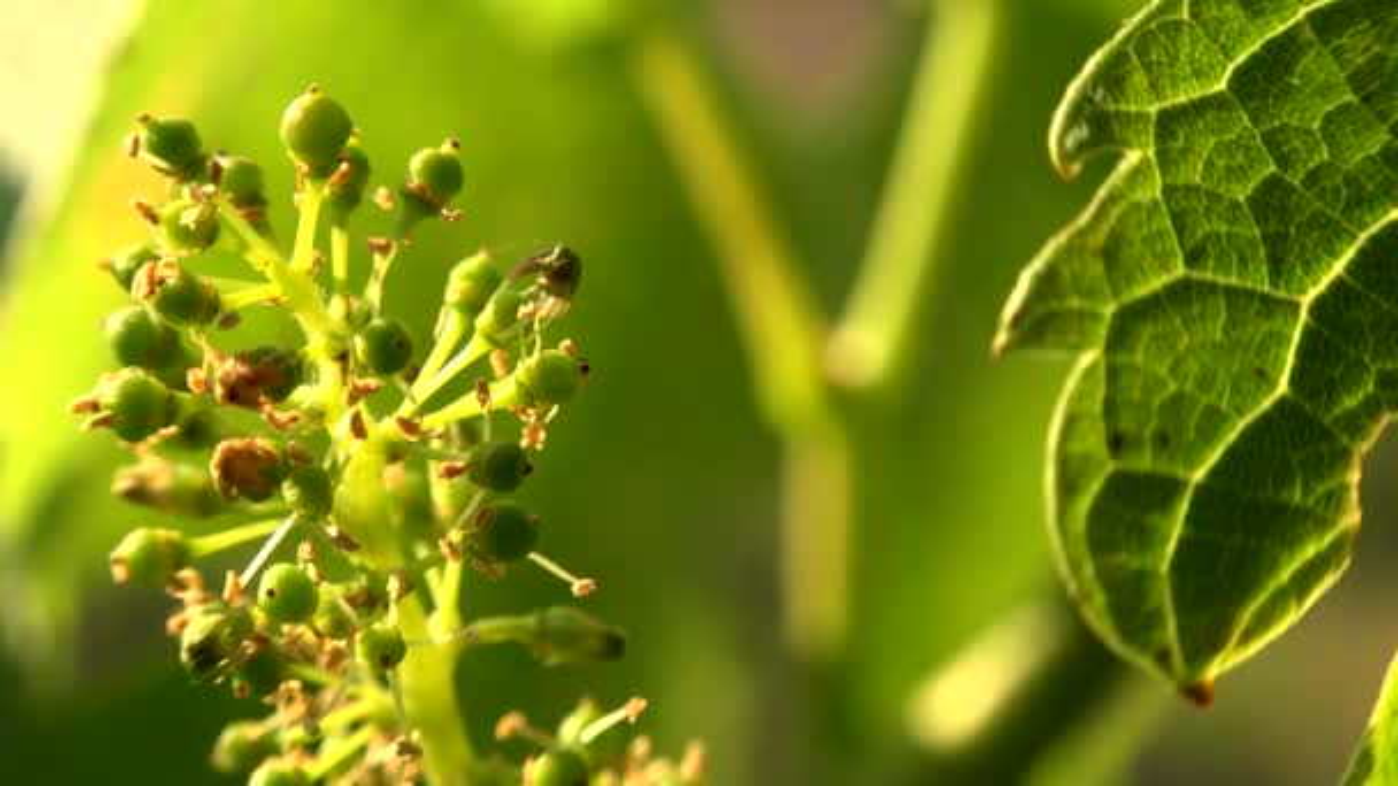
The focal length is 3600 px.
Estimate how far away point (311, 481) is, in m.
0.162
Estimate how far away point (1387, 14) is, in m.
0.168
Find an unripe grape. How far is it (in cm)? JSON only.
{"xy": [575, 637], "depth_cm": 17.1}
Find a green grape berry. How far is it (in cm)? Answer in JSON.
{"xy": [169, 486], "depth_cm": 16.8}
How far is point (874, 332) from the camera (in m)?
0.274
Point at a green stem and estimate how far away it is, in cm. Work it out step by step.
Position in the image: (764, 334)
Edge pixels: (672, 35), (842, 642)
Size in pixels = √((842 - 672)² + (642 - 35)²) = 630 px
Real size ≈ 4.8 cm
Depth = focal length × real size / size in pixels = 3600 × 4.8 / 630 = 27.4 cm
